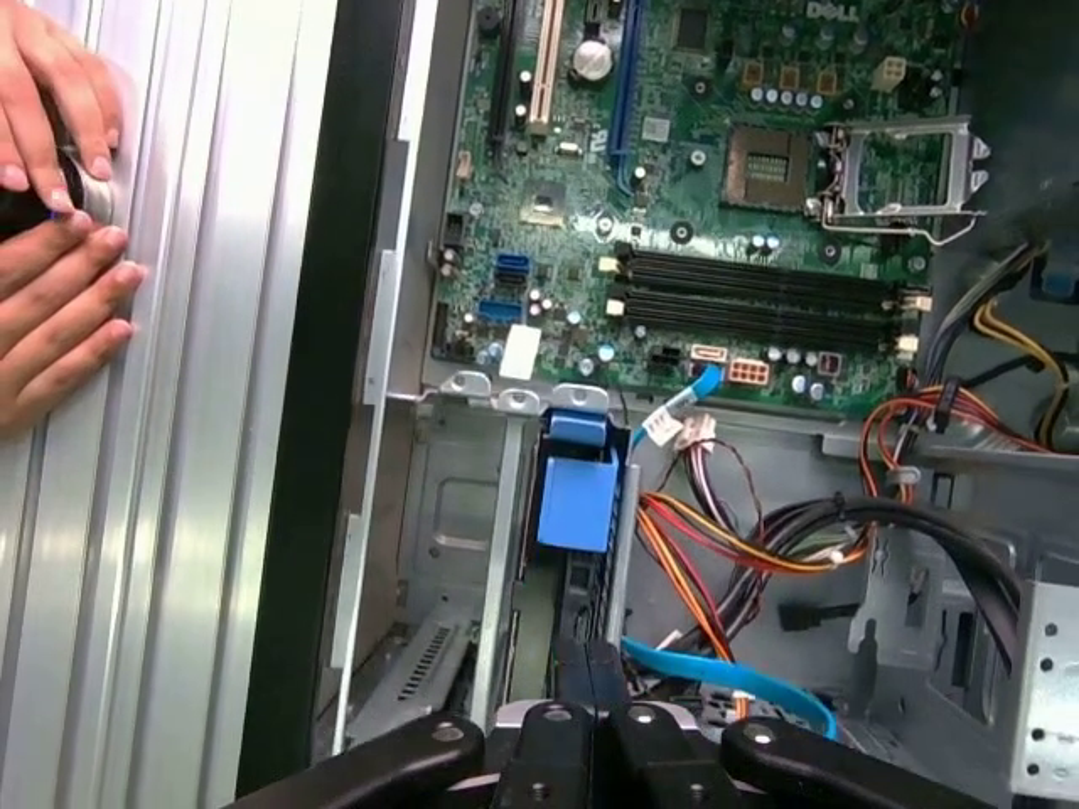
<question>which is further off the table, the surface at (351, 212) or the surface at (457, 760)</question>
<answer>The surface at (457, 760).</answer>
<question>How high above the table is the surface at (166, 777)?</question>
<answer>0.0cm.</answer>
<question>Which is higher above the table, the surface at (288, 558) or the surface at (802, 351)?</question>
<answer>The surface at (288, 558).</answer>
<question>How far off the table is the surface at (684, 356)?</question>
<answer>1.5cm.</answer>
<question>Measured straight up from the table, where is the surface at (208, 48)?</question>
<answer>0.0cm.</answer>
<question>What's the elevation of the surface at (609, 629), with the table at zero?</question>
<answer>14.5cm.</answer>
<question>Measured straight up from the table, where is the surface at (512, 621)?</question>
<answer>15.0cm.</answer>
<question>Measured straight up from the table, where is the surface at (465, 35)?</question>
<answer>1.7cm.</answer>
